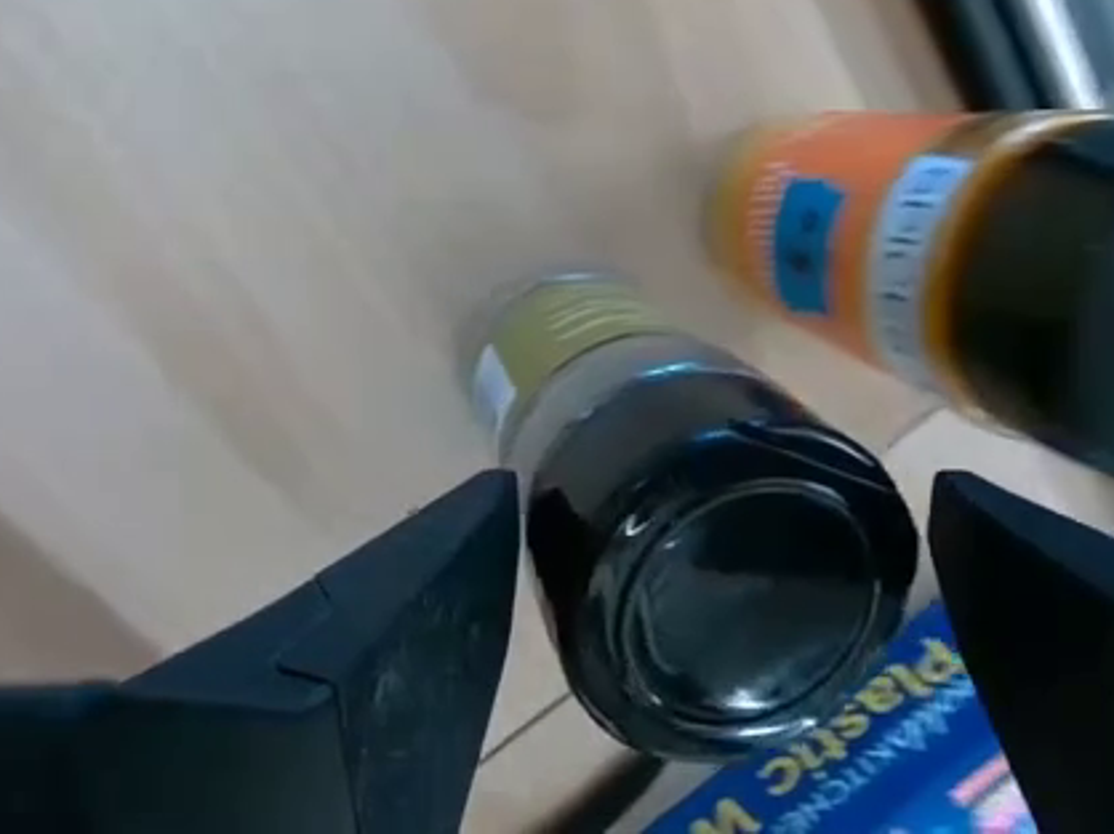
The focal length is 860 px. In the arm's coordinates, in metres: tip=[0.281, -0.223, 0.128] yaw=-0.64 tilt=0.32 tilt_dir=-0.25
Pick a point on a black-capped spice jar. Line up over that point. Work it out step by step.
Black-capped spice jar: pixel (718, 574)
Going straight down, the gripper lands at: (732, 504)
Error right in the picture ≈ -0.008 m
Error up in the picture ≈ -0.001 m
Picture right, in the arm's axes = (cos(yaw), sin(yaw)) = (cos(-0.64), sin(-0.64)) = (0.802, -0.597)
Picture up, in the arm's axes = (-sin(yaw), cos(yaw)) = (0.597, 0.802)
Move = error right × picture right + error up × picture up = -0.008 × (0.802, -0.597) + (-0.001) × (0.597, 0.802) = (-0.007, 0.004) m
Goal = tip + move = (0.281, -0.223) + (-0.007, 0.004) = (0.274, -0.219) m
Distance to move = √((-0.007)² + 0.004²) = 0.008 m
Lined up before moving (within 0.02 m)? 0.008 < 0.02, so yes
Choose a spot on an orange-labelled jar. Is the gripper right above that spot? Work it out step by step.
Orange-labelled jar: pixel (950, 249)
Going straight down, the gripper lands at: (732, 504)
Error right in the picture ≈ 0.035 m
Error up in the picture ≈ 0.031 m
Picture right, in the arm's axes = (cos(yaw), sin(yaw)) = (cos(-0.64), sin(-0.64)) = (0.802, -0.597)
Picture up, in the arm's axes = (-sin(yaw), cos(yaw)) = (0.597, 0.802)
Move = error right × picture right + error up × picture up = 0.035 × (0.802, -0.597) + 0.031 × (0.597, 0.802) = (0.047, 0.004) m
Goal = tip + move = (0.281, -0.223) + (0.047, 0.004) = (0.328, -0.219) m
Distance to move = √(0.047² + 0.004²) = 0.047 m
Lined up (within 0.02 m)? 0.047 ≥ 0.02, so no
